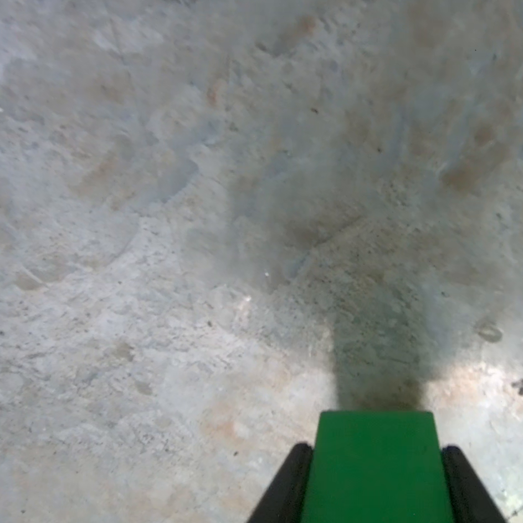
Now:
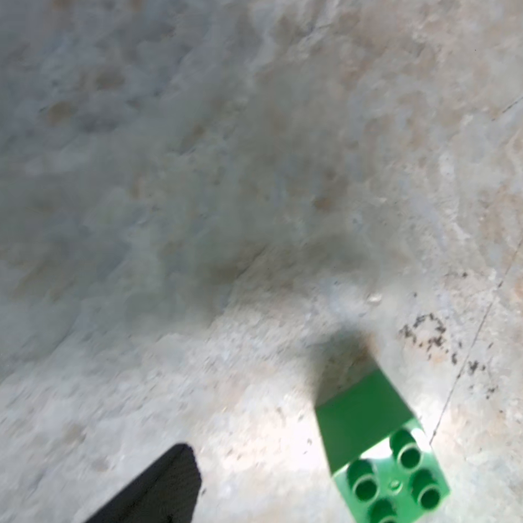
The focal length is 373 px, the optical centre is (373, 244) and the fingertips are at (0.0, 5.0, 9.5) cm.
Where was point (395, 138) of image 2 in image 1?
out of view
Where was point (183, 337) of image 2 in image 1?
[239, 294]
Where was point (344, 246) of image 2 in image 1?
[471, 249]
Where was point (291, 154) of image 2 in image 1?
[431, 90]
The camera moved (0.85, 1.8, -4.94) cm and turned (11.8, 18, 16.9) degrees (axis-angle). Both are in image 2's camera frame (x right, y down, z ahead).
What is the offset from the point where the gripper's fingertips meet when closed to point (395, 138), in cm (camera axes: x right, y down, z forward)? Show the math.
Same point in image 1: out of view, so can't triangulate
Depth ≈ 15.3 cm
Right of the camera ≈ 0.9 cm
Down from the camera ≈ -4.1 cm
Offset = (right, down, depth) − fingertips = (0.9, -4.1, 15.3) − (0.0, 5.0, 9.5) = (0.9, -9.1, 5.8) cm
Between the fingers? no
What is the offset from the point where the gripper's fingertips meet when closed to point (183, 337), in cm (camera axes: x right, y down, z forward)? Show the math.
Same point in image 1: (239, 294)
Lens distortion: small
Corrected for the turn = (239, 294) rotated by (-11.8, -18, -16.9) degrees = (110, 461)
Parallax in y = 461 − 337 = 124 px
Pixels from centre = 461 − 244 = 217 px
Depth = (focal length × move down − pixels from centre × move ahead) / parallax = (373 × 1.8 − 217 × (-4.94)) / 124 = (671.4 − (-1071.98)) / 124 = 1743.38 / 124 = 14.1 cm
Right of the camera ≈ -7.2 cm
Down from the camera ≈ 3.3 cm
Offset = (right, down, depth) − fingertips = (-7.2, 3.3, 14.1) − (0.0, 5.0, 9.5) = (-7.2, -1.7, 4.6) cm
Between the fingers? no
